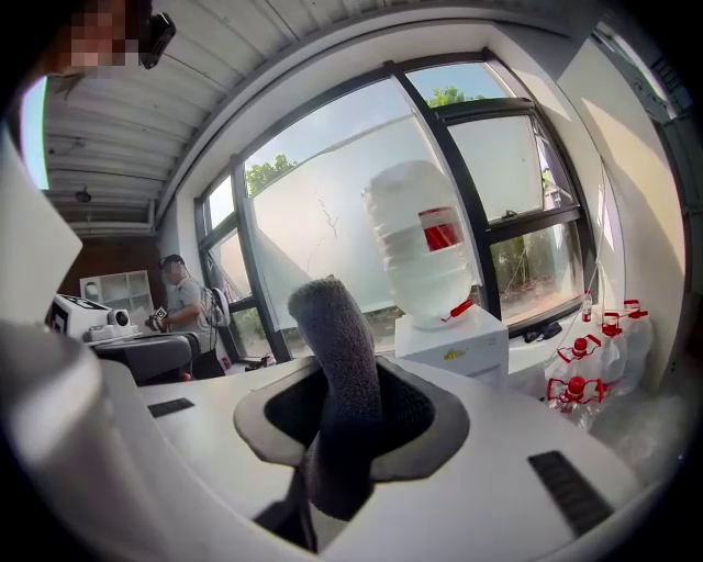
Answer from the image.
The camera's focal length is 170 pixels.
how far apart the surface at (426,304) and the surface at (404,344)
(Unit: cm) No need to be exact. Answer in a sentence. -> The distance from the surface at (426,304) to the surface at (404,344) is 13 centimeters.
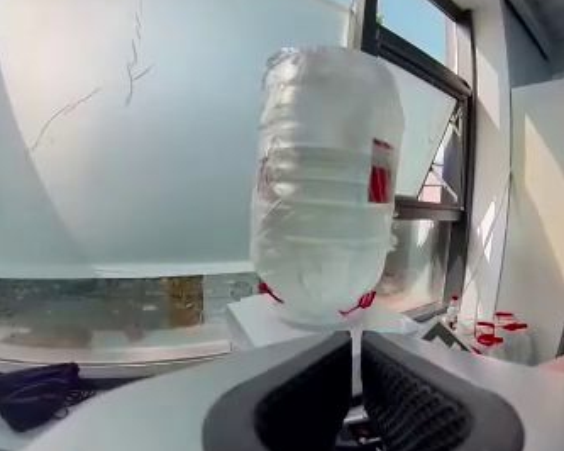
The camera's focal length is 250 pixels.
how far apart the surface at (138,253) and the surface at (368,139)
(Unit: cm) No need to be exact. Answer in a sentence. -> The distance from the surface at (138,253) to the surface at (368,139) is 84 centimeters.
